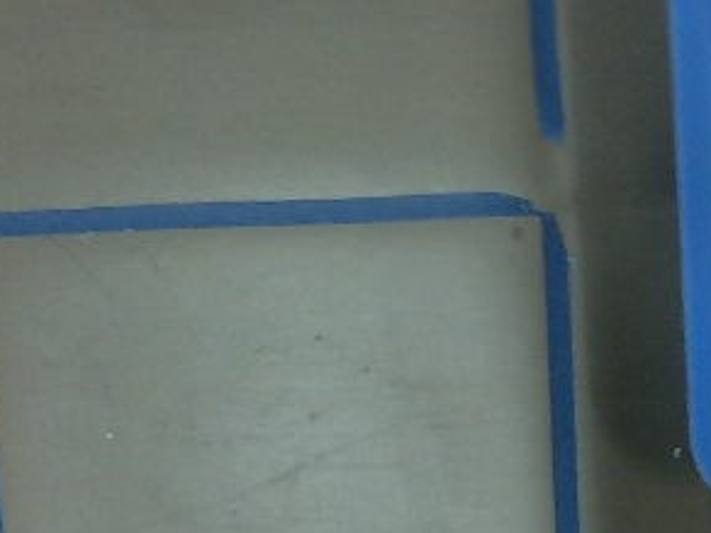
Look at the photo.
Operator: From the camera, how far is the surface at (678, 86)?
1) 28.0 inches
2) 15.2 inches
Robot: 2)
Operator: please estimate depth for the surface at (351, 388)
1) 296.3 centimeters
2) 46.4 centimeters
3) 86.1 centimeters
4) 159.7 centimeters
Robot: 2)
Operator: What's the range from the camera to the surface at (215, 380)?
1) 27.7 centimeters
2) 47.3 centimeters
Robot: 2)
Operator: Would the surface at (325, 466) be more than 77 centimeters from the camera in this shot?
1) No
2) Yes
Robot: 1)
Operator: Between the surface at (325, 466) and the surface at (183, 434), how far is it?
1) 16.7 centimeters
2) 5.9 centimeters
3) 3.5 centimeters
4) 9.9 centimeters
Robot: 2)
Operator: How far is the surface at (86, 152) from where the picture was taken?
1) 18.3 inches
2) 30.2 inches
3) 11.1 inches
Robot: 1)
